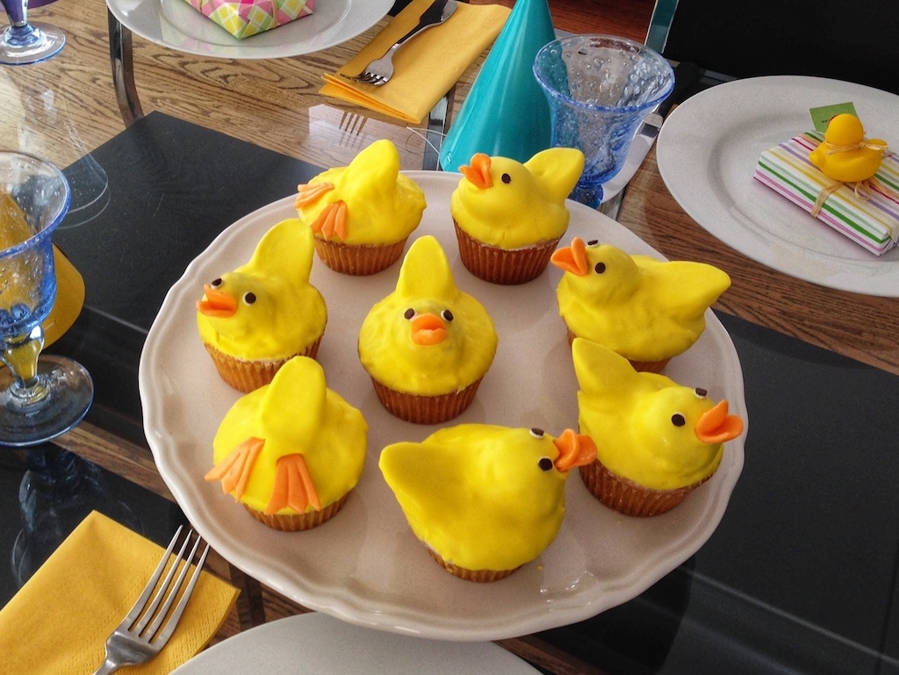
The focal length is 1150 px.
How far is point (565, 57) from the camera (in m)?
0.779
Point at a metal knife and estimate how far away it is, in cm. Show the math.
Position in the image: (650, 129)
Endpoints: (604, 201), (692, 63)
Size in the image = sqrt((692 - 604)^2 + (201 - 63)^2) = 164 px
Actual size ≈ 12.6 cm
Depth = focal length * actual size / size in the image = 1150 * 12.6 / 164 = 88.4 cm
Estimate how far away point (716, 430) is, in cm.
54.6
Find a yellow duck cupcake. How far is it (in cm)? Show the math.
Position in the image: (485, 494)
Endpoints: (400, 501), (593, 460)
Size in the image = sqrt((593 - 400)^2 + (501 - 460)^2) = 197 px
Actual size ≈ 9.3 cm
Depth = focal length * actual size / size in the image = 1150 * 9.3 / 197 = 54.3 cm
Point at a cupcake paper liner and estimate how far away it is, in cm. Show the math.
Position in the image: (631, 492)
Endpoints: (584, 482), (679, 503)
Size in the image = sqrt((679 - 584)^2 + (503 - 482)^2) = 97 px
Actual size ≈ 5.0 cm
Depth = focal length * actual size / size in the image = 1150 * 5.0 / 97 = 59.3 cm
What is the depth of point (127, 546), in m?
0.601
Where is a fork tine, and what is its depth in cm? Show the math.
Position in the image: (152, 582)
Endpoints: (128, 625), (183, 526)
Size in the image = sqrt((183 - 128)^2 + (625 - 526)^2) = 113 px
Actual size ≈ 5.7 cm
Depth = focal length * actual size / size in the image = 1150 * 5.7 / 113 = 58.0 cm
